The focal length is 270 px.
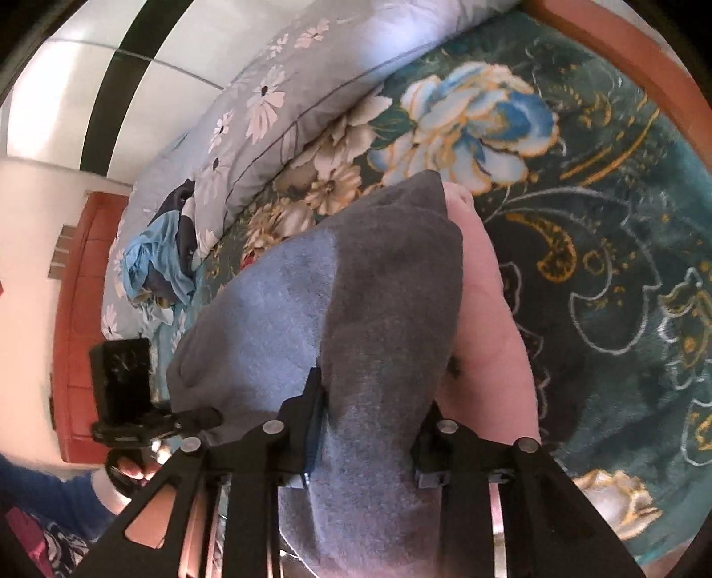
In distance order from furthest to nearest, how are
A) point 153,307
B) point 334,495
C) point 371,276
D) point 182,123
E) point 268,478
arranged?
point 182,123
point 153,307
point 371,276
point 334,495
point 268,478

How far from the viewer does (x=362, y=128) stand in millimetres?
293

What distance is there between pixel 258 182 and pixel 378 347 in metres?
0.417

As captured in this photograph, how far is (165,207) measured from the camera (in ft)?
2.052

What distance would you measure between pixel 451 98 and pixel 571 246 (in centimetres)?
19.7

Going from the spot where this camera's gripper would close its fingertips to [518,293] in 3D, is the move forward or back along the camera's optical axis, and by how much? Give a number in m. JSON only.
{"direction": "forward", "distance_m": 0.037}

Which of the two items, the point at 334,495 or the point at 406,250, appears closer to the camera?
the point at 334,495

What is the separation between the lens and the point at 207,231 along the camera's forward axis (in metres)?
0.516

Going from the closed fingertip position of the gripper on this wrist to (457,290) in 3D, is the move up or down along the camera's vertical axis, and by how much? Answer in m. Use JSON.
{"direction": "up", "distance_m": 0.042}

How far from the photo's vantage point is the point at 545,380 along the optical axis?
0.145 meters

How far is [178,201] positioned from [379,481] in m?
0.799

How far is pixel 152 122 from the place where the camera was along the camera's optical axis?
105.0cm

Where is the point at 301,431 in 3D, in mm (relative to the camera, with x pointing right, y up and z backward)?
(-17, -41, -81)

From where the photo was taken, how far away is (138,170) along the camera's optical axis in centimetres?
131.4

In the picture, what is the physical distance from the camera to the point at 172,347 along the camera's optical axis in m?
0.762

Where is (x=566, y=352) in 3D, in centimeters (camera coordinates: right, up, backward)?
(13.9, -3.2, -13.8)

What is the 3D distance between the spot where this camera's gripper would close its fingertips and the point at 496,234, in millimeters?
147

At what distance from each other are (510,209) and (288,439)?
8.05 inches

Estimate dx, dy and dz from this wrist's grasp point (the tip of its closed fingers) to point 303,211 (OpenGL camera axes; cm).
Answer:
(-6.9, 16.0, -21.8)

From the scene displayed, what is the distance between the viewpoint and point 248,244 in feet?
1.430

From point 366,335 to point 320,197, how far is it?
0.897ft

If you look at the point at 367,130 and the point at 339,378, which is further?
the point at 367,130

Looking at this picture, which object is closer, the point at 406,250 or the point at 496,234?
the point at 406,250

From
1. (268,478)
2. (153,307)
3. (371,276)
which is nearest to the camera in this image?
(268,478)

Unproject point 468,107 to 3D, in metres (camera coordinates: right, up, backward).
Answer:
(0.112, 0.194, -0.201)

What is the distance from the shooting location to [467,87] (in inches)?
7.96

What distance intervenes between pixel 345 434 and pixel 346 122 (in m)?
0.372
